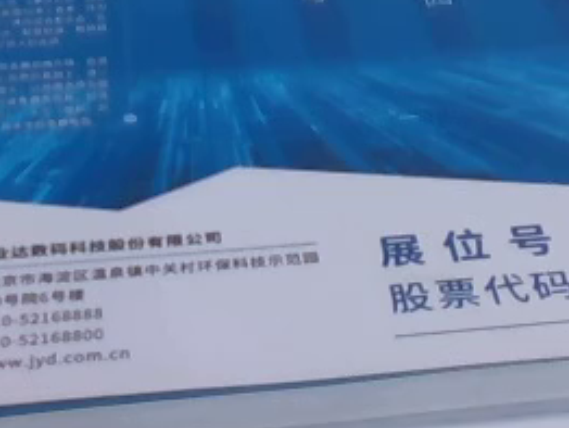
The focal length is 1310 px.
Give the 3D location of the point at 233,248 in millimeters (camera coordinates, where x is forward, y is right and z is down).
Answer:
(253, -10, 7)

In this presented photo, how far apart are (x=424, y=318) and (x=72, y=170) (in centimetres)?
7.9

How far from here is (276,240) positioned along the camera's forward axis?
10.03 inches

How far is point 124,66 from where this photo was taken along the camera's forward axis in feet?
0.961

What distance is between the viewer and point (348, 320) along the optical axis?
0.241 m

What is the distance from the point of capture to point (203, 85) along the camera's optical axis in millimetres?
289

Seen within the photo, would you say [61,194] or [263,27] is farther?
[263,27]

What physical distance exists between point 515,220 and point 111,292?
80 mm

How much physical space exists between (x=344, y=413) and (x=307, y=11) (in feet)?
0.357

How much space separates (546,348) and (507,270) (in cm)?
1.9

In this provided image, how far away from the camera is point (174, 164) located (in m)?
0.270

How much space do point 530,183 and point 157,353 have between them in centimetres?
8.4

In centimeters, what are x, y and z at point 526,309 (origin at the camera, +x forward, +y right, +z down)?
(24.3, 4.4, 1.7)

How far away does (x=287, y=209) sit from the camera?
26.1 centimetres

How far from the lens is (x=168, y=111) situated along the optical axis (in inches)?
11.09

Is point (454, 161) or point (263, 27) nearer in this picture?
point (454, 161)

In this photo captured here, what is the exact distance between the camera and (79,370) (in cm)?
23.2

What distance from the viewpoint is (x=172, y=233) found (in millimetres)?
255

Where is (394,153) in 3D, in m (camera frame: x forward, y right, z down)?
(0.273, 0.023, -0.013)
